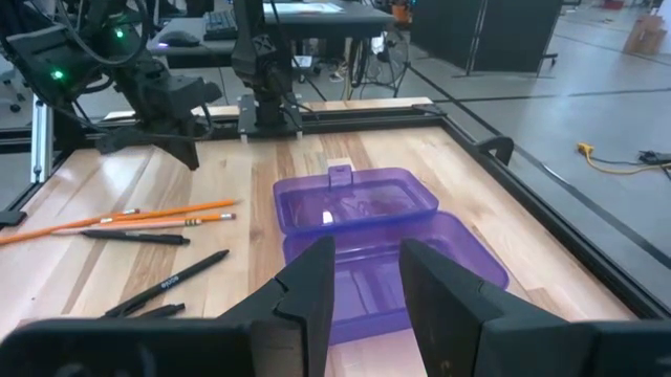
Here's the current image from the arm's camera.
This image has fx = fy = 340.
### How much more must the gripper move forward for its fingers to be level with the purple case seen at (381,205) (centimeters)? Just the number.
36.5

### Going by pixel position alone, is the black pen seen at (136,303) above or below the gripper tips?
below

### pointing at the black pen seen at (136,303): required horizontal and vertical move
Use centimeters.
left: 21.9; down: 17.6

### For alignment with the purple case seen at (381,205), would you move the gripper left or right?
right

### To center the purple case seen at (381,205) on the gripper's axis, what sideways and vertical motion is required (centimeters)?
right: 5.1; down: 14.0

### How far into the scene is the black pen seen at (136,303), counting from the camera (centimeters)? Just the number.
35.0

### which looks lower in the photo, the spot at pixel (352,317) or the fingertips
the spot at pixel (352,317)

